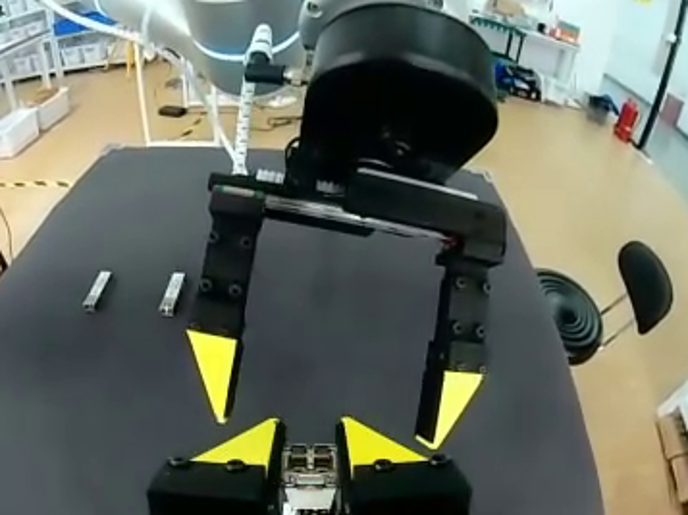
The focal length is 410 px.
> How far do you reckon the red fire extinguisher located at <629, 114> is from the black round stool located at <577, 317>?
Approximately 358.4 centimeters.
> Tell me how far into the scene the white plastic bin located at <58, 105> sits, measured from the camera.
I'd say 252.3 centimeters.
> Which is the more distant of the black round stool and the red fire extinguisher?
The farther one is the red fire extinguisher.
